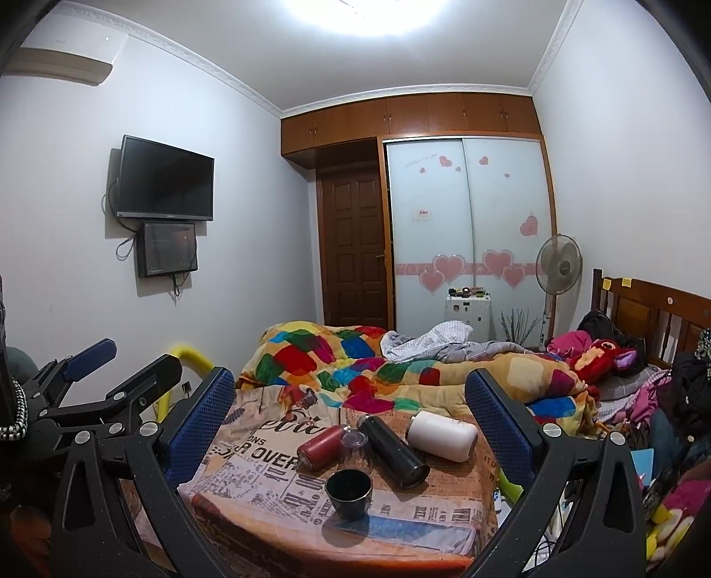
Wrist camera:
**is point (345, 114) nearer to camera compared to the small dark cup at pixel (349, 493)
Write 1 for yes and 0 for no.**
0

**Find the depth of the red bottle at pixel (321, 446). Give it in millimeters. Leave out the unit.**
486

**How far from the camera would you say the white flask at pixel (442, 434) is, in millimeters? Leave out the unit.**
458

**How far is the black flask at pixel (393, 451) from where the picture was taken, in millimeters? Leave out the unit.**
448

